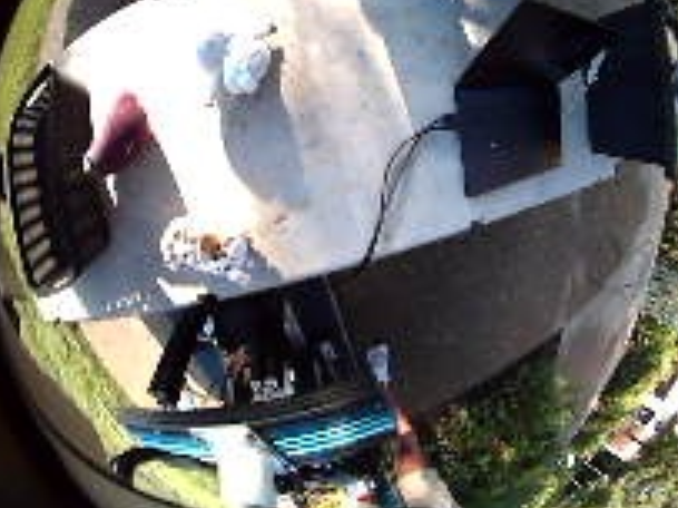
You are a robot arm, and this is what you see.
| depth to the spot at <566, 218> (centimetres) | 112.6 |
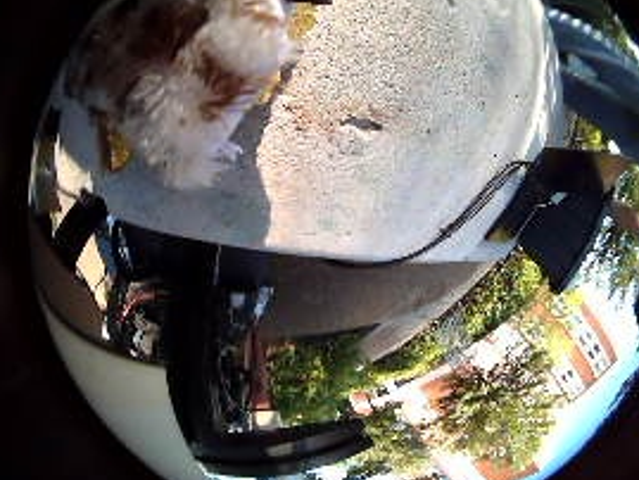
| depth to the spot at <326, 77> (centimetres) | 7.1 |
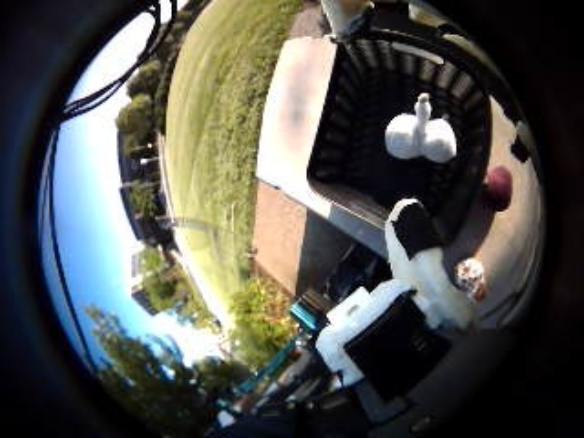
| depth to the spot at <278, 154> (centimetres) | 47.5 |
